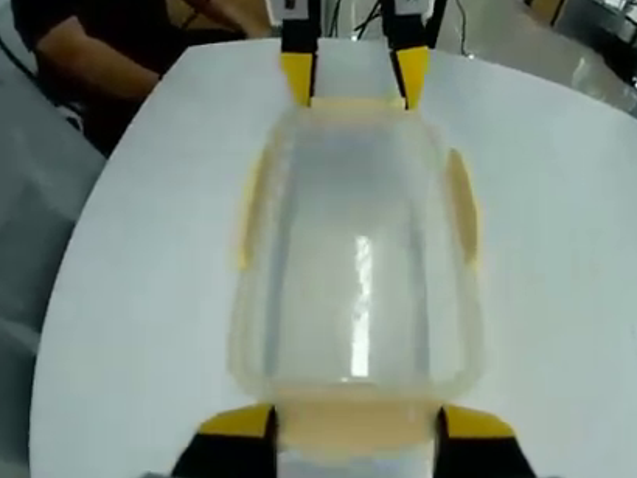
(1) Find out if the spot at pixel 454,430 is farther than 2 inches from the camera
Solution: Yep
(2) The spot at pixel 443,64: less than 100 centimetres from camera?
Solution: Yep
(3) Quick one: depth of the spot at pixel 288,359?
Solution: It's 18.3 centimetres away.
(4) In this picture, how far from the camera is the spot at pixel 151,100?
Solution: Roughly 37.7 centimetres from the viewpoint.
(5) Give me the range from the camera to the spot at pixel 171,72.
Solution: It's roughly 41.6 centimetres from the lens.
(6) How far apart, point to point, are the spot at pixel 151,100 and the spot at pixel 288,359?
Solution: Around 38.9 centimetres, point to point.
